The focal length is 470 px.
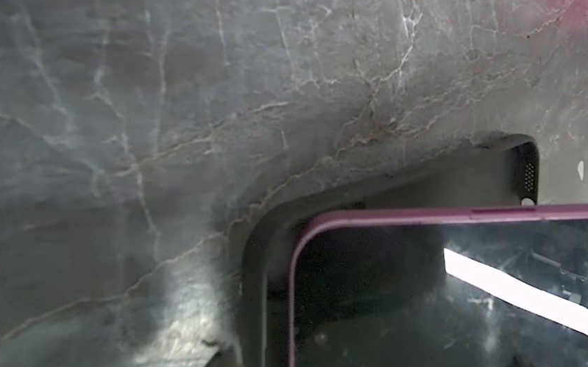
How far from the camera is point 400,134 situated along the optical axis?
154 millimetres

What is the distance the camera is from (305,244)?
117 mm

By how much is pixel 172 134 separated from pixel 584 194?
25.6 cm

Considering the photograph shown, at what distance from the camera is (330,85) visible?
0.133 m

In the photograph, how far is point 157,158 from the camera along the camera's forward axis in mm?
109

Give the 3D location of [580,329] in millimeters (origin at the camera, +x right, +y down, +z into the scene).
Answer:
(81, 38, 128)

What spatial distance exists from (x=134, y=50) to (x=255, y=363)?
76 mm

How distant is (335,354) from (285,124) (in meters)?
0.056

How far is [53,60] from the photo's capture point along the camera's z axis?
94 mm

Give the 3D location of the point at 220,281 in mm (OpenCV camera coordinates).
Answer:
(-17, 21, 125)

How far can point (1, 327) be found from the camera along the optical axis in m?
0.100

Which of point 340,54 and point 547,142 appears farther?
point 547,142

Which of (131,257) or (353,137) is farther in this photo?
(353,137)

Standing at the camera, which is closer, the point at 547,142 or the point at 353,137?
the point at 353,137

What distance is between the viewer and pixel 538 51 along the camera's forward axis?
0.201m

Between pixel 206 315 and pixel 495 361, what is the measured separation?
0.256 feet

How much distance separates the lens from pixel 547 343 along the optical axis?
0.128 metres
